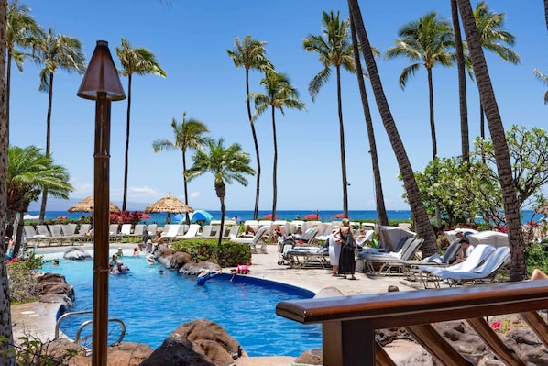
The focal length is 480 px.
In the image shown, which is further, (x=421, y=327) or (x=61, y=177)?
(x=61, y=177)

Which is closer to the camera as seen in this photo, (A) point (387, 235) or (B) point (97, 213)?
(B) point (97, 213)

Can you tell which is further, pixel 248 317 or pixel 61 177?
pixel 61 177

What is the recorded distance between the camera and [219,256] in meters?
15.7

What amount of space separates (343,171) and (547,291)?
1103 inches

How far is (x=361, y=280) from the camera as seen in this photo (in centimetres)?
1189

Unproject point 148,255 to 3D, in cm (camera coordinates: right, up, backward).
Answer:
(-511, -296, -1932)

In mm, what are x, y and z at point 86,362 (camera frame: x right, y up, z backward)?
(-1779, -1704, -4478)

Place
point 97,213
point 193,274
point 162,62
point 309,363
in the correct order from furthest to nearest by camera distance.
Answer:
point 162,62 > point 193,274 > point 309,363 > point 97,213

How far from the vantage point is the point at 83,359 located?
15.0ft

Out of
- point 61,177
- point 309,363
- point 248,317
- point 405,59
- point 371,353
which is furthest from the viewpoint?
point 405,59

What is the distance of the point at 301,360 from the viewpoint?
574 cm

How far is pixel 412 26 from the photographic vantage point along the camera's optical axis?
95.6 feet

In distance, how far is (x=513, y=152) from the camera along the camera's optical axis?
42.1 feet

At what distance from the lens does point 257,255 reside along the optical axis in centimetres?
1907

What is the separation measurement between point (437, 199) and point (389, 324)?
17234mm

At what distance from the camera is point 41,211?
96.0ft

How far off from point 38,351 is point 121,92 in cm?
235

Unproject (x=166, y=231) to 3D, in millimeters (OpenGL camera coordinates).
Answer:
(-6366, -2871, -27990)

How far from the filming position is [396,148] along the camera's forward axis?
14065mm

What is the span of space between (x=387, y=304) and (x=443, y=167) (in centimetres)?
1552

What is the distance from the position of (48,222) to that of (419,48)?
81.4ft

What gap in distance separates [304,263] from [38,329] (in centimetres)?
881
